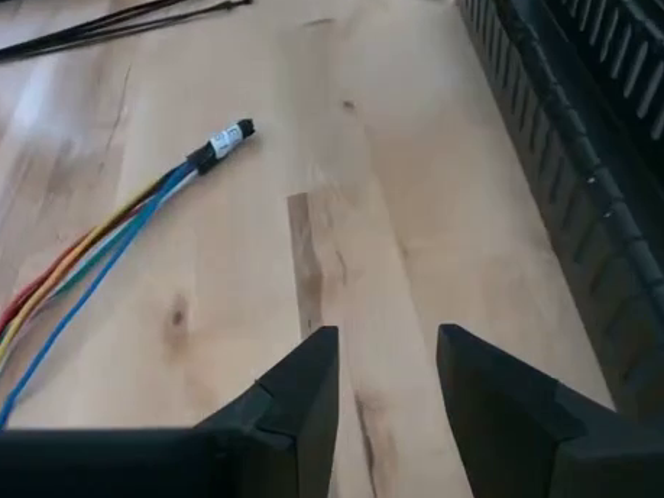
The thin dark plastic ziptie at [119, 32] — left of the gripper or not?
Yep.
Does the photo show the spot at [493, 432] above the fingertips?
Nope.
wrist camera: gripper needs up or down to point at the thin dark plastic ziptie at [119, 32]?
up
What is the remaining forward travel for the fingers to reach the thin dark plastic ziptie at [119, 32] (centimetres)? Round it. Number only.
29
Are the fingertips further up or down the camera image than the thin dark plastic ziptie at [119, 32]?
Down.
